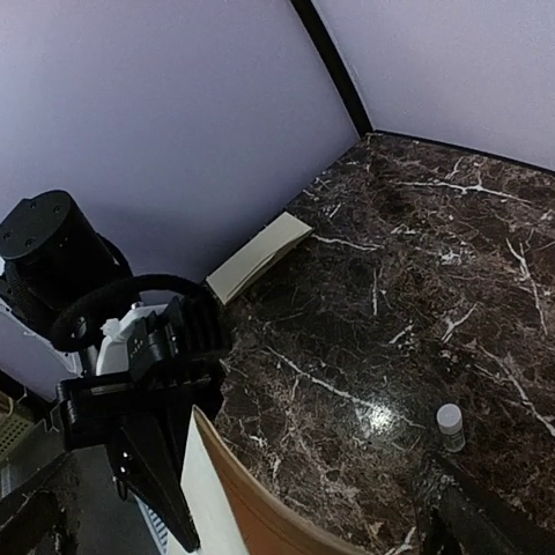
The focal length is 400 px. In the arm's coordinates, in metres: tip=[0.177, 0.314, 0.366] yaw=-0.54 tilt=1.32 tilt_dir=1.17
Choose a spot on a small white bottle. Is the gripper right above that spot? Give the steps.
Small white bottle: at (448, 415)
Spot straight below the gripper: below the image
Error right in the image ≈ 0.063 m
Error up in the image ≈ 0.116 m
Image right, in the arm's axes = (cos(yaw), sin(yaw)) = (cos(-0.54), sin(-0.54)) = (0.858, -0.514)
Image up, in the arm's axes = (-sin(yaw), cos(yaw)) = (0.514, 0.858)
Move = error right · image right + error up · image up = 0.063 · (0.858, -0.514) + 0.116 · (0.514, 0.858) = (0.114, 0.067) m
New position = tip + move = (0.177, 0.314) + (0.114, 0.067) = (0.291, 0.381) m
Length of the move = √(0.114² + 0.067²) = 0.132 m
Lined up (within 0.02 m)? 0.132 ≥ 0.02, so no
